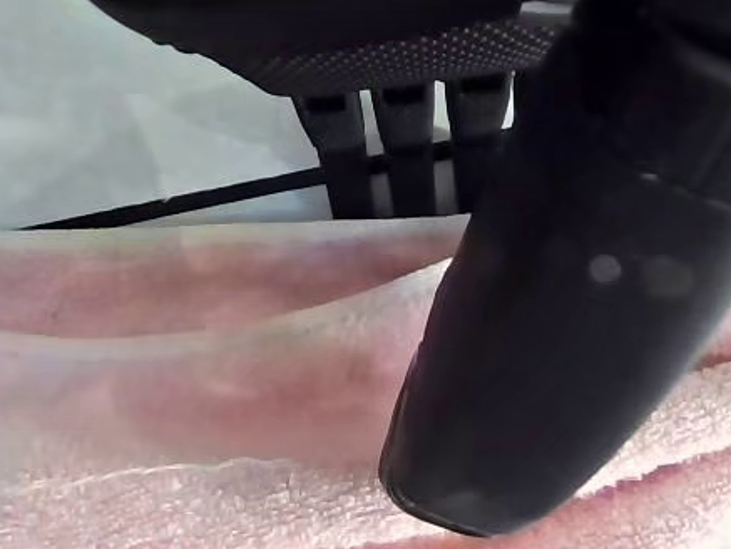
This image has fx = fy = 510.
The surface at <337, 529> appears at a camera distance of 115 millimeters.
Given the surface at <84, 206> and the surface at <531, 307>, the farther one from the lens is the surface at <84, 206>.
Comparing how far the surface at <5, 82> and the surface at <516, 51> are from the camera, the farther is the surface at <5, 82>.
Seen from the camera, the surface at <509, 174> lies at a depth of 58 millimeters.
